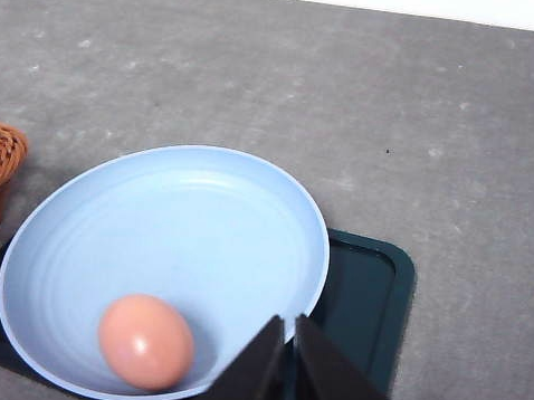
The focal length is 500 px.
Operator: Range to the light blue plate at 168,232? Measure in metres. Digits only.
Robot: 0.356
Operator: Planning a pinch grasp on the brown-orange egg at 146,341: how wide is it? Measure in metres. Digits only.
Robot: 0.054
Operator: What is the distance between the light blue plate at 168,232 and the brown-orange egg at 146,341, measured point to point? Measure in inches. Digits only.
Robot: 4.5
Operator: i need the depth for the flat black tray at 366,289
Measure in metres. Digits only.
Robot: 0.325
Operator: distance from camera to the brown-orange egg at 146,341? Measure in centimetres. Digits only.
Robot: 25.4
